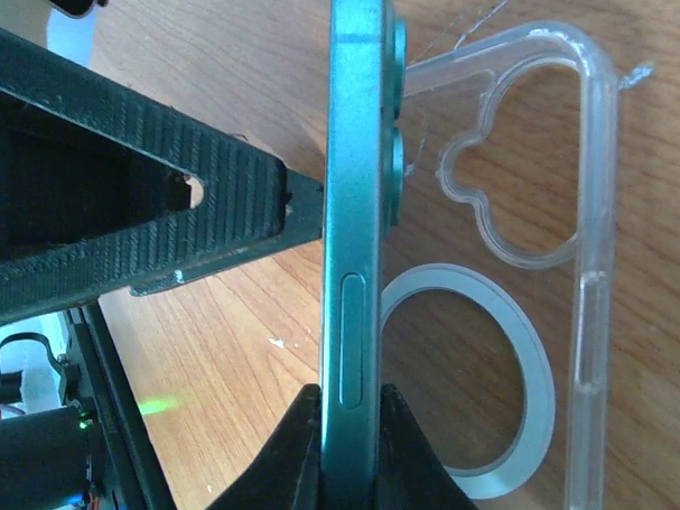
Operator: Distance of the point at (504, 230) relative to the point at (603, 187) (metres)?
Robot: Best guess: 0.022 metres.
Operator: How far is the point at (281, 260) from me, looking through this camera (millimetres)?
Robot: The depth is 163 millimetres.
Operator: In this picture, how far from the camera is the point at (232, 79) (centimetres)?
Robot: It's about 19.0 centimetres away.
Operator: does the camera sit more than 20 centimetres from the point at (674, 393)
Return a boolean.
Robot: False
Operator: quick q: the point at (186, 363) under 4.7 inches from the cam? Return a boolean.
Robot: False
